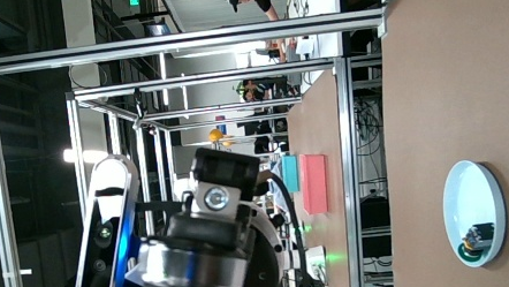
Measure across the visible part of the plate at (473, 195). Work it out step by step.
Actual span ~ 17.1 cm
Edge pixels: (475, 163), (475, 266)
Span in pixels = 266 - 163 = 103 px
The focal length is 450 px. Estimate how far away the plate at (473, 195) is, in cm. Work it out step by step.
Depth = focal length * actual span / span in pixels = 450 * 17.1 / 103 = 74.7 cm
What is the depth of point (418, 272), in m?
1.069
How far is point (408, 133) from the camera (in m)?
1.065
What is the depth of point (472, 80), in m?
0.739
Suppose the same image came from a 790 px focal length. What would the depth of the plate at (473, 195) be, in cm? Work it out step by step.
Depth = focal length * actual span / span in pixels = 790 * 17.1 / 103 = 131.2 cm
